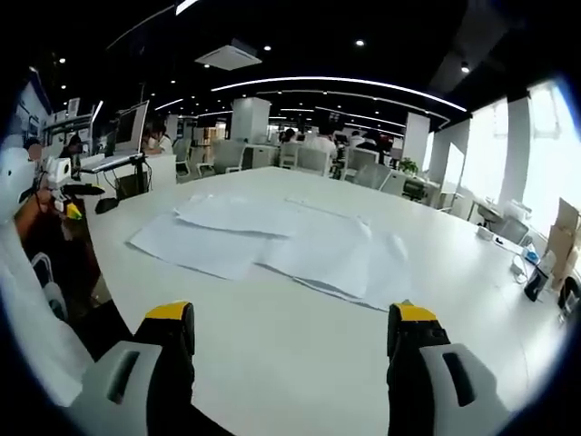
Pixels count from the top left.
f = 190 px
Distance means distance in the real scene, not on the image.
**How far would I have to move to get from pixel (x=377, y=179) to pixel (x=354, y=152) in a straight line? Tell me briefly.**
Roughly 1298 mm in a straight line.

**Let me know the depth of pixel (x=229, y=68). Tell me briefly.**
It's roughly 2827 mm from the lens.

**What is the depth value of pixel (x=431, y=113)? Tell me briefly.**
It's 3578 mm away.

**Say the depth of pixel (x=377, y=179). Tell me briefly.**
Looks like 1179 mm.

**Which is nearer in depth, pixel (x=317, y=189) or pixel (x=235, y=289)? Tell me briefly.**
Pixel (x=235, y=289) is closer.

